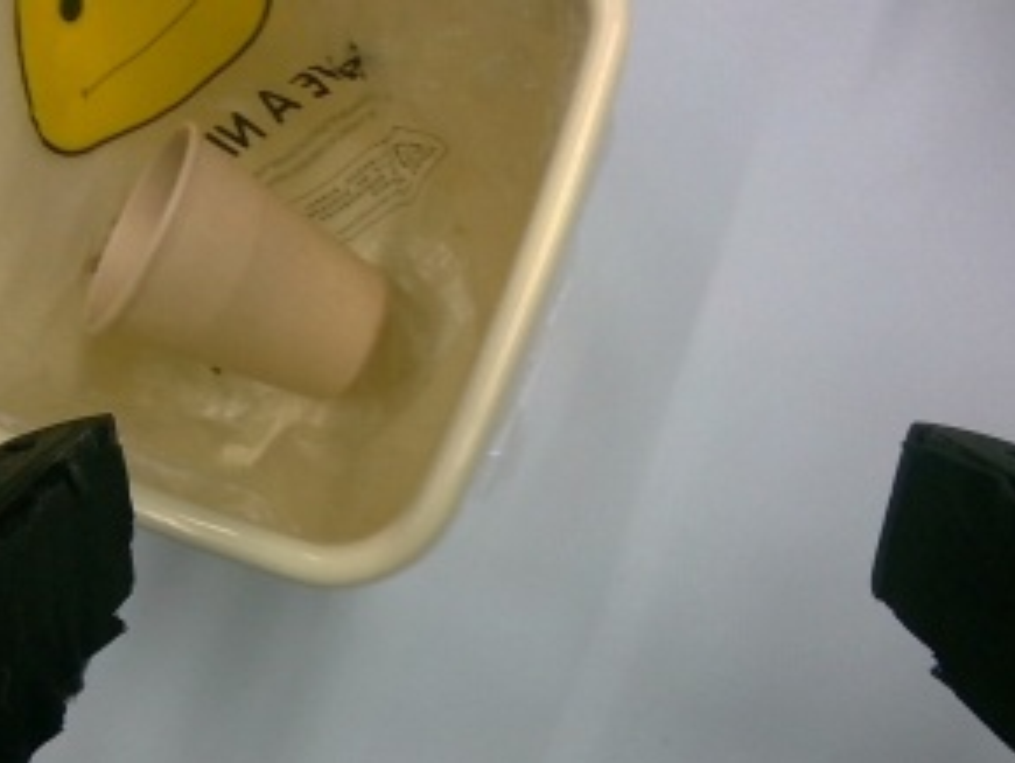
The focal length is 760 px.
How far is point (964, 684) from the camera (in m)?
0.079
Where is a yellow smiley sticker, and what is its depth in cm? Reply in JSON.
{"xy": [134, 61], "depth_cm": 23.2}
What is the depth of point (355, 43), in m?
0.237
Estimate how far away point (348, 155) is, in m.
0.277
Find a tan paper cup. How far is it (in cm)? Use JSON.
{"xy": [239, 274], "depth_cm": 22.3}
